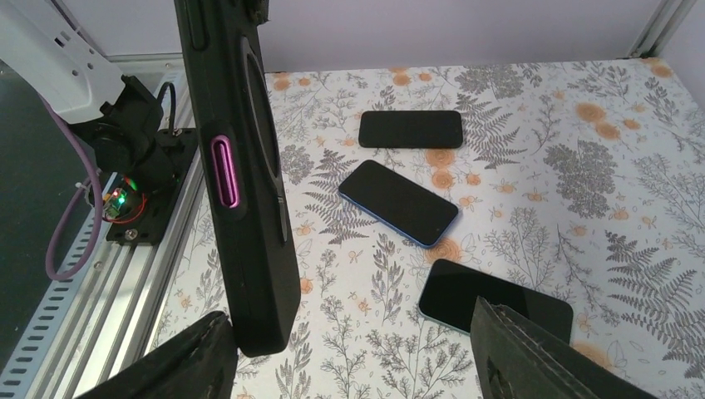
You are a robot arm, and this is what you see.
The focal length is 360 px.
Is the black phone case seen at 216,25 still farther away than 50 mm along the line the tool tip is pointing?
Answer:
no
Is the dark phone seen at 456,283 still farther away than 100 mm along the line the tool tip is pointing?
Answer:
yes
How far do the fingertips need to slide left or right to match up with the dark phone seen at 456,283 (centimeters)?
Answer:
right 10.3 cm
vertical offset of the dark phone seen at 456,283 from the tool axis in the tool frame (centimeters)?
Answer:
down 17.2 cm
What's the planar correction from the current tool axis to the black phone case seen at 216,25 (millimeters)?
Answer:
left 38 mm and up 74 mm
